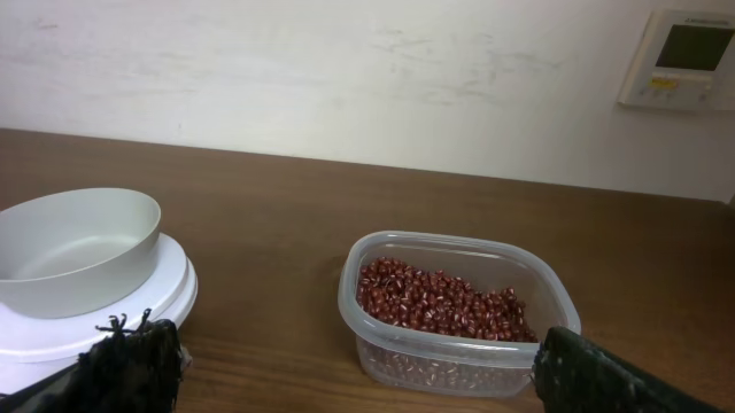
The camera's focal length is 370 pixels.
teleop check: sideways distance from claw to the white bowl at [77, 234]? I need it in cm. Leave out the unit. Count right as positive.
-24.7

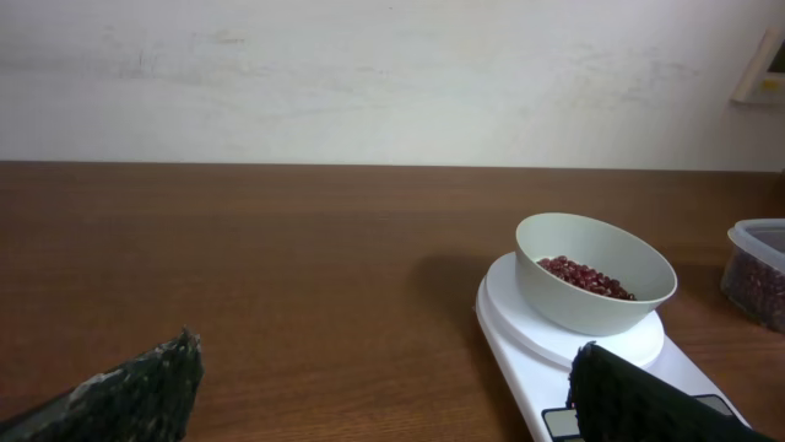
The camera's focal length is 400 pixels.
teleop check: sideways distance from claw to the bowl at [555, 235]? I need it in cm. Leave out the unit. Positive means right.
14.9

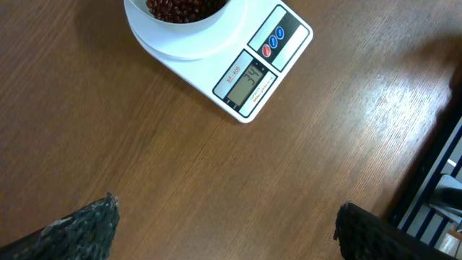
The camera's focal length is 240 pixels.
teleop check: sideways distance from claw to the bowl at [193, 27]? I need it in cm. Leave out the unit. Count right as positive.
-3.9

